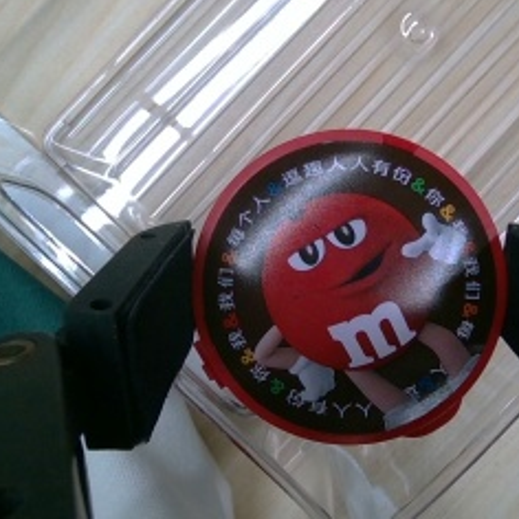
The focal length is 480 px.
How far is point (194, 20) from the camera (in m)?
0.18
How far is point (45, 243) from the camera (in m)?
0.17
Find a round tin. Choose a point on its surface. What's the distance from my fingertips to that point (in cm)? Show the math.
Where the fingertips would meet: pixel (357, 282), depth ≈ 11.2 cm
Round tin: pixel (350, 264), depth ≈ 9.1 cm
Forward = object depth - fingertip depth = 9.1 - 11.2 = -2.1 cm
Right of the fingertips ≈ -0.3 cm
Down from the fingertips ≈ -0.5 cm
Straight-line distance = √(forward² + right² + down²) = √((-2.1)² + (-0.3)² + (-0.5)²) = 2.2 cm
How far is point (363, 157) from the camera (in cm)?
9.3
